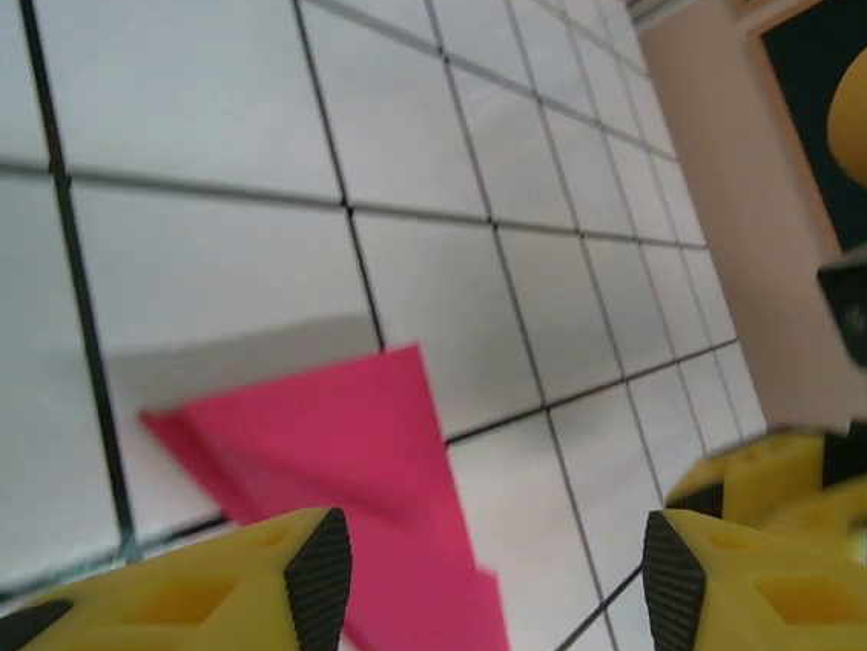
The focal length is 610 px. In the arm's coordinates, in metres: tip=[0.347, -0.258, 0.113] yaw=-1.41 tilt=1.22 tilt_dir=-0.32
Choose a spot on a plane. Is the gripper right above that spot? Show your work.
Plane: at (353, 473)
Going straight down, the gripper lands at: (170, 583)
Offset right in the image ≈ 0.045 m
Offset up in the image ≈ 0.036 m
Image right, in the arm's axes = (cos(yaw), sin(yaw)) = (cos(-1.41), sin(-1.41)) = (0.160, -0.987)
Image up, in the arm's axes = (-sin(yaw), cos(yaw)) = (0.987, 0.160)
Move = offset right × image right + offset up × image up = 0.045 × (0.160, -0.987) + 0.036 × (0.987, 0.160) = (0.043, -0.039) m
Goal = tip + move = (0.347, -0.258) + (0.043, -0.039) = (0.390, -0.297) m
Distance to move = √(0.043² + (-0.039)²) = 0.058 m
Lined up (within 0.02 m)? 0.058 ≥ 0.02, so no
